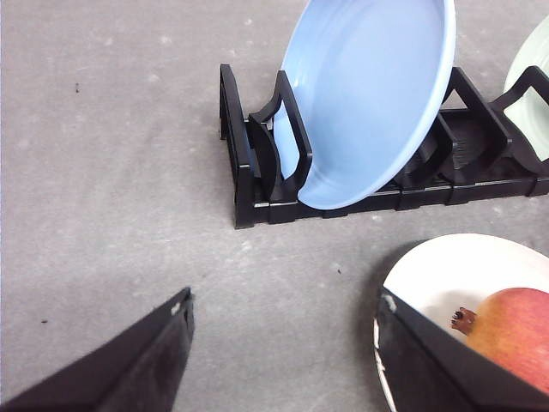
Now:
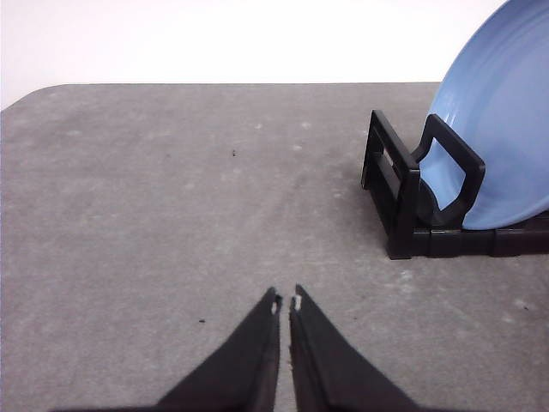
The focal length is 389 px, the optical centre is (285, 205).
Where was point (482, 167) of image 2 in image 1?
[309, 155]
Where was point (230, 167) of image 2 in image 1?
[72, 112]
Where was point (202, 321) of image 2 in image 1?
[45, 321]
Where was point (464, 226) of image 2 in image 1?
[299, 198]
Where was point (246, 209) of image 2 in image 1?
[91, 174]
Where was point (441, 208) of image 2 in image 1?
[283, 174]
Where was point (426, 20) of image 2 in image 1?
out of view
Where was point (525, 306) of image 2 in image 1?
[339, 269]
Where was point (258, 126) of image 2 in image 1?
[108, 42]
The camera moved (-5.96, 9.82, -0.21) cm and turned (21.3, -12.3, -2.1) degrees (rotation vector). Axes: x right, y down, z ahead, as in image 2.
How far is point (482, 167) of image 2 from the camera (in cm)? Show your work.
Same point in image 1: (309, 155)
Lens distortion: small
Corrected for the turn = (309, 155) rotated by (-21.3, 12.3, 2.1) degrees = (397, 306)
Disparity in y = 306 − 167 = 139 px
Pixels from centre = 306 − 205 = 101 px
Depth = (focal length × move down − pixels from centre × move ahead) / disparity = (389 × 9.82 − 101 × (-0.21)) / 139 = (3819.98 − (-21.21)) / 139 = 3841.19 / 139 = 27.6 cm
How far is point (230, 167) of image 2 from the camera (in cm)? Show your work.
Same point in image 1: (72, 112)
Lens distortion: small
Corrected for the turn = (72, 112) rotated by (-21.3, 12.3, 2.1) degrees = (175, 255)
Disparity in y = 255 − 167 = 88 px
Pixels from centre = 255 − 205 = 50 px
Depth = (focal length × move down − pixels from centre × move ahead) / disparity = (389 × 9.82 − 50 × (-0.21)) / 88 = (3819.98 − (-10.5)) / 88 = 3830.48 / 88 = 43.5 cm
